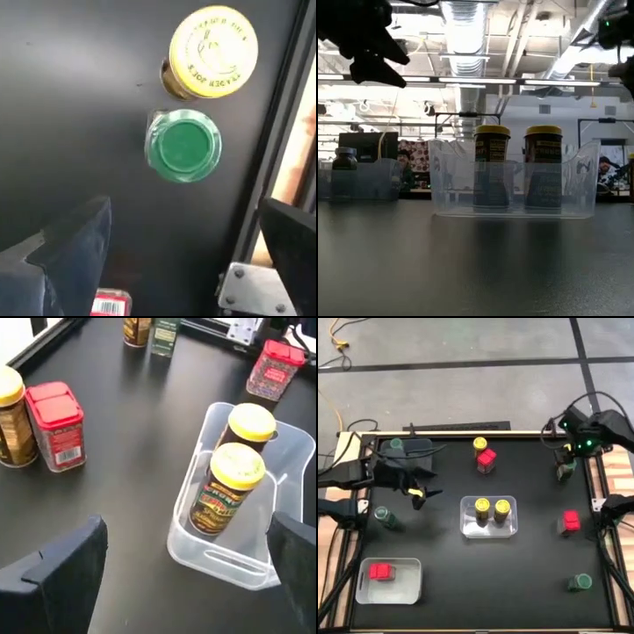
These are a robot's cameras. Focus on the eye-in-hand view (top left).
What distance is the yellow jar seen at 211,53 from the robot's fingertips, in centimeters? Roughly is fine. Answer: 10 cm
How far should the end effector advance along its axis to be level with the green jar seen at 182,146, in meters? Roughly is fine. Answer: 0.07 m
